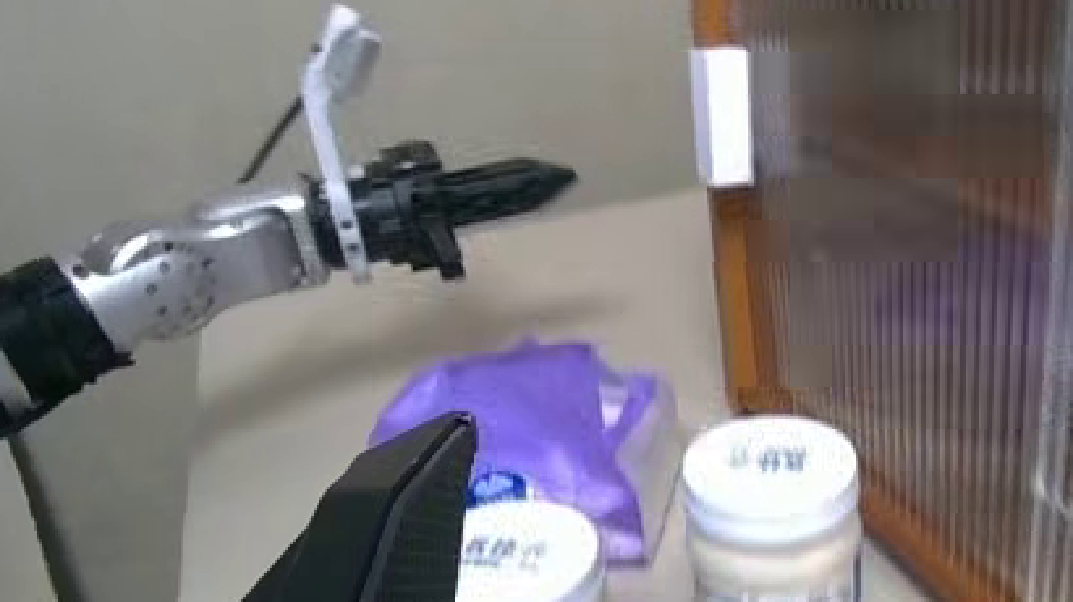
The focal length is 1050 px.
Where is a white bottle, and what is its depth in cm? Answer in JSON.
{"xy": [773, 477], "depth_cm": 31.7}
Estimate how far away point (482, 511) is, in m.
0.317
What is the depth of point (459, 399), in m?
0.426
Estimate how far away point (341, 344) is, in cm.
63.3
